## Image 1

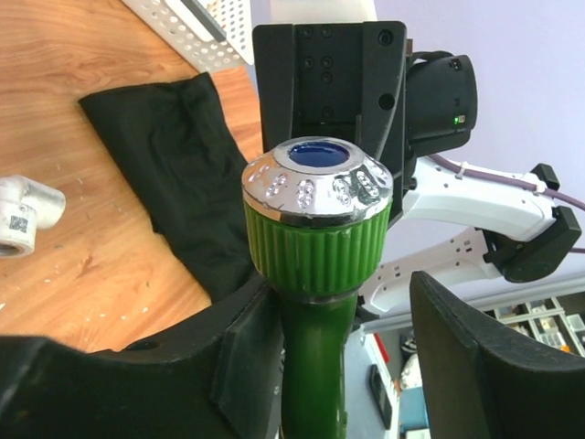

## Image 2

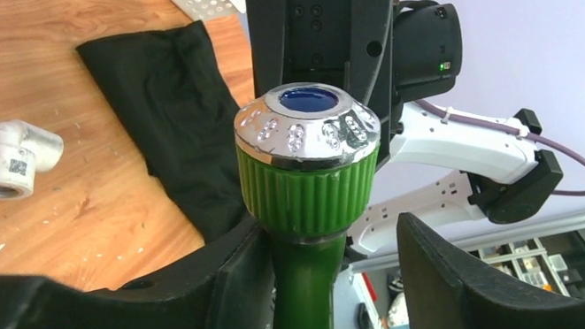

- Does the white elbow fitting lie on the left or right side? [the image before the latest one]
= left
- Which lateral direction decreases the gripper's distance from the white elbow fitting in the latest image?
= left
